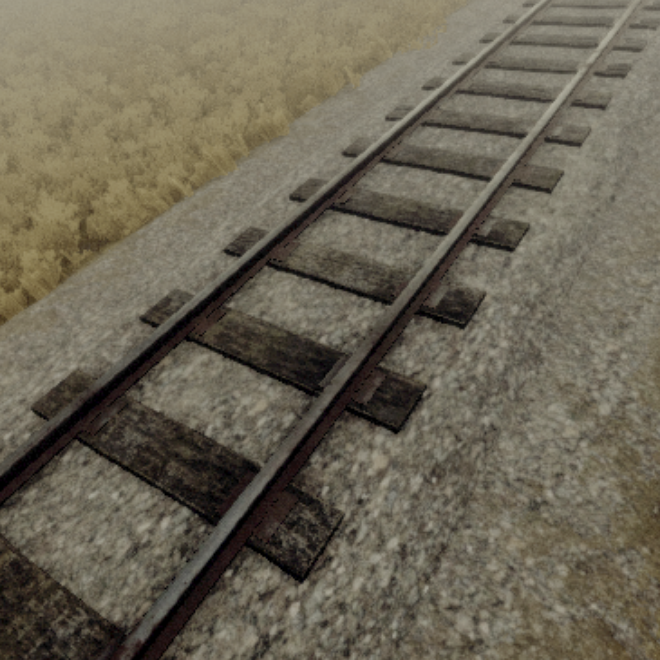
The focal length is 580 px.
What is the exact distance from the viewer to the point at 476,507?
385cm

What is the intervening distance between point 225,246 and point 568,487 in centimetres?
377

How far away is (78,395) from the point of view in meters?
4.33

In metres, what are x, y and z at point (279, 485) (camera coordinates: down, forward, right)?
(0.98, 3.69, -0.34)

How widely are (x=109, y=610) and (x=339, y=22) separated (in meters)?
13.5

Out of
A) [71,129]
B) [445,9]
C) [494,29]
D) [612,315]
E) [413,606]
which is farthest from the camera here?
[445,9]

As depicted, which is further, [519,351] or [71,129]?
[71,129]

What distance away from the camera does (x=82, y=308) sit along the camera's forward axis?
216 inches

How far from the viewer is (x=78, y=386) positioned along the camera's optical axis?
4.40 meters

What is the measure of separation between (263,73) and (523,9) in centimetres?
541

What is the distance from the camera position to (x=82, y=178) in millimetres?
8046

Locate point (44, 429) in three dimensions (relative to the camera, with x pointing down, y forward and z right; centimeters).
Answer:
(70, 385, -202)

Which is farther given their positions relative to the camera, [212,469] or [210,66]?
[210,66]

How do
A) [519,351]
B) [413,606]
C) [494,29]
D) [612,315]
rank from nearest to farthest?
[413,606], [519,351], [612,315], [494,29]

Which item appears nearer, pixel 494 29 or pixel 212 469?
pixel 212 469

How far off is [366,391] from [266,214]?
2.90m

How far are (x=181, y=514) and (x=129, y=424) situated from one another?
0.86 m

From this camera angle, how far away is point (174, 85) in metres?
10.9

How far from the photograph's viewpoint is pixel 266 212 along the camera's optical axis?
6.43 meters

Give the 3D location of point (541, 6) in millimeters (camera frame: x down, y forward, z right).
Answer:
(-6085, 11286, 3872)

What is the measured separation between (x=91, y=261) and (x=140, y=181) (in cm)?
216

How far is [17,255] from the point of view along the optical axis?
684cm

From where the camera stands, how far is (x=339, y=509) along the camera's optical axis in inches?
144
